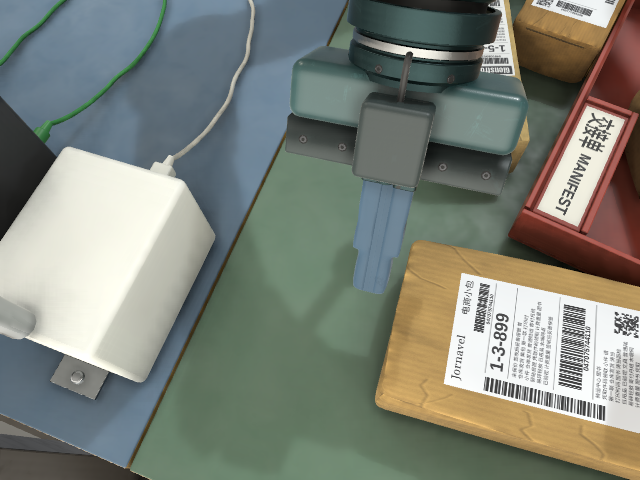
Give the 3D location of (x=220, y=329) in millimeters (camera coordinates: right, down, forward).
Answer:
(-77, 69, 389)

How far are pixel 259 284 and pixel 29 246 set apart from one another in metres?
0.162

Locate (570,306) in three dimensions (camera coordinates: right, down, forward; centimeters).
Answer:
(16.3, 4.3, 32.8)

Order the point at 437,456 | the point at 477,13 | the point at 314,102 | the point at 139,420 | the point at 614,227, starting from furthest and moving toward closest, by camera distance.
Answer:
the point at 614,227
the point at 139,420
the point at 437,456
the point at 314,102
the point at 477,13

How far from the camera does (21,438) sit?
0.527 m

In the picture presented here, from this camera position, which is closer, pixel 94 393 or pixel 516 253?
pixel 94 393

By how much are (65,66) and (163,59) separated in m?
0.103

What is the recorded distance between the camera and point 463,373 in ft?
1.031

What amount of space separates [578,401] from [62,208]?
0.351 metres

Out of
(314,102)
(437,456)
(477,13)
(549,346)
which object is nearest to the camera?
(477,13)

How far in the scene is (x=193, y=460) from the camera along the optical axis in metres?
0.350

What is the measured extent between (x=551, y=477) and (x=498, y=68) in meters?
0.310

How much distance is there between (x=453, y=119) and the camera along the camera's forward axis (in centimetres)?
23.1

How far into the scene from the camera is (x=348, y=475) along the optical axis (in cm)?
34.0

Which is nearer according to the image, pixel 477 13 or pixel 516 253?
pixel 477 13

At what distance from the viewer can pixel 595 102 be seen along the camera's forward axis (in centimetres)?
40.3

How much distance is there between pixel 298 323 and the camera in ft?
1.269

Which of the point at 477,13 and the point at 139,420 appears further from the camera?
the point at 139,420

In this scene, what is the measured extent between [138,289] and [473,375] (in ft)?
0.719

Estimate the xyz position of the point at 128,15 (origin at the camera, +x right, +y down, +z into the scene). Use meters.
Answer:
(-0.207, -0.243, 0.545)

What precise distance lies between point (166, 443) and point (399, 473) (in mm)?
163

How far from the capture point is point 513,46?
1.398 feet

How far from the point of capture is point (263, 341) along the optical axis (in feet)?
1.255
